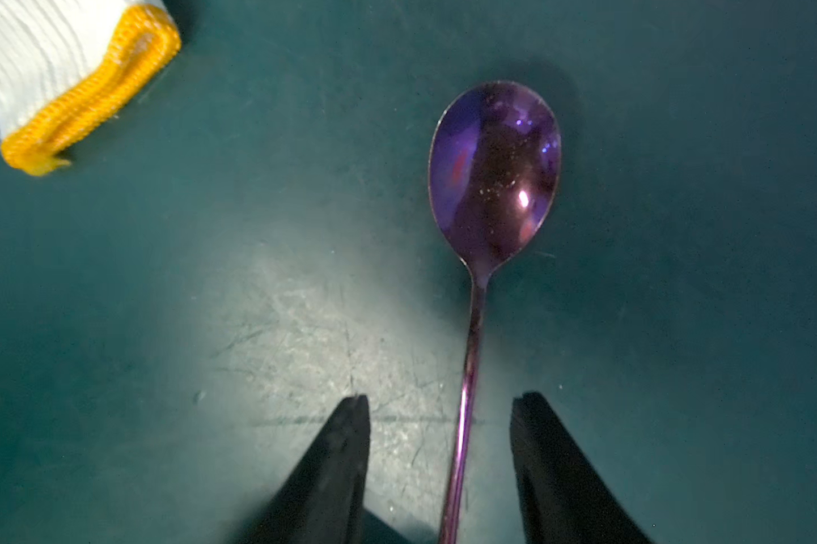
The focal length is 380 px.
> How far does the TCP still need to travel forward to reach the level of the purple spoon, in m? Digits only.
0.043
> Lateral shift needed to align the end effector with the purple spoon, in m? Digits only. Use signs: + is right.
0.018
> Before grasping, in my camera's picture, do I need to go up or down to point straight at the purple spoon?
up
